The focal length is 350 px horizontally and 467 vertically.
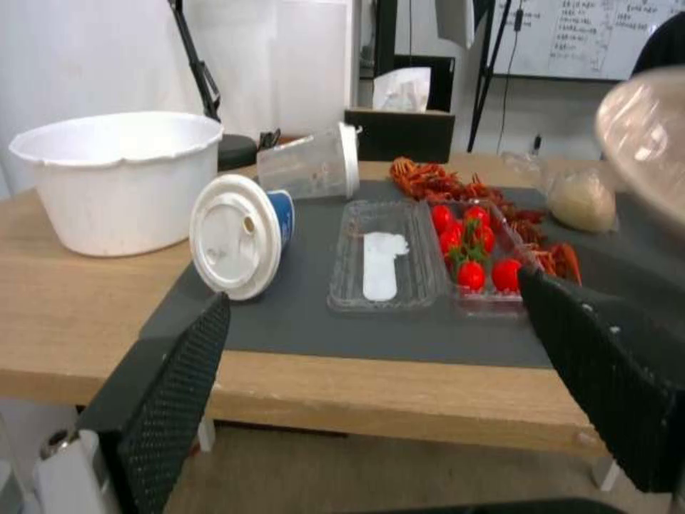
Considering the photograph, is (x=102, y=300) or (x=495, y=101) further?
(x=495, y=101)

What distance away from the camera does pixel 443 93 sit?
263.4 cm

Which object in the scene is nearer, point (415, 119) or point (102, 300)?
point (102, 300)

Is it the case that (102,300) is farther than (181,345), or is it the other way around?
(102,300)

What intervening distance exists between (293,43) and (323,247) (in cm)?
46.7

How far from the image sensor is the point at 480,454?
1.171m

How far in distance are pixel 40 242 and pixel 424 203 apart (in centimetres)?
49.0

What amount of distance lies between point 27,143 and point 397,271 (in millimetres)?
443

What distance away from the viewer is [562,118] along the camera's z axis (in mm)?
2698

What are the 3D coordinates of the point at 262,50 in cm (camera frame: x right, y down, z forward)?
(-17.9, -36.2, 79.7)

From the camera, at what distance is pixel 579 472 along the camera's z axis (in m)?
1.133

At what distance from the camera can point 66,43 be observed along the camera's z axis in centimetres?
82.5

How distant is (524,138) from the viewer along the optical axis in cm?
277.2

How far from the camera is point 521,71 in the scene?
242.1cm

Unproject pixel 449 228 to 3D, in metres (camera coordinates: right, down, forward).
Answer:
(0.133, -0.030, 0.429)

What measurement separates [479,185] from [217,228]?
39.7cm

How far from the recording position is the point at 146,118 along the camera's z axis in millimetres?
537

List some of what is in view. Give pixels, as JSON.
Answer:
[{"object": "small clear knotted bag", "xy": [581, 202]}]
